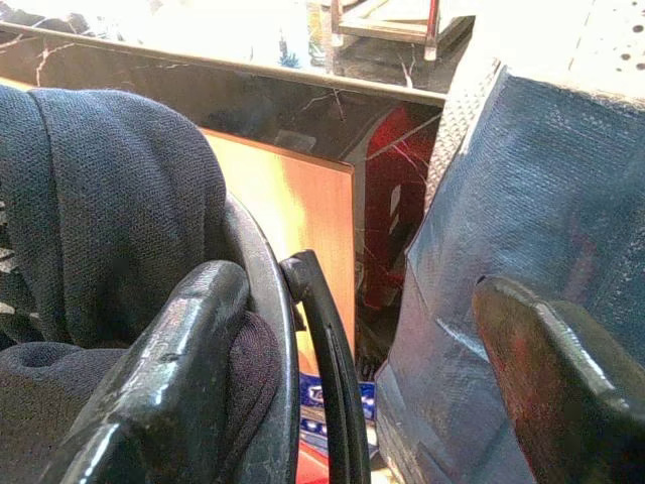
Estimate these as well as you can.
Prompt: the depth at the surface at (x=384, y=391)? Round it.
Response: 0.62 meters

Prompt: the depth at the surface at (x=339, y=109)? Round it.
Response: 0.44 meters

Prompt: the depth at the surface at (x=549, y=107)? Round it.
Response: 0.23 meters

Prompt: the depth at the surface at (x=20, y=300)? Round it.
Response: 0.11 meters

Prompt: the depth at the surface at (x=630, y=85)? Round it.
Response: 0.19 meters

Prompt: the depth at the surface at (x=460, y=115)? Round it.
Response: 0.31 meters

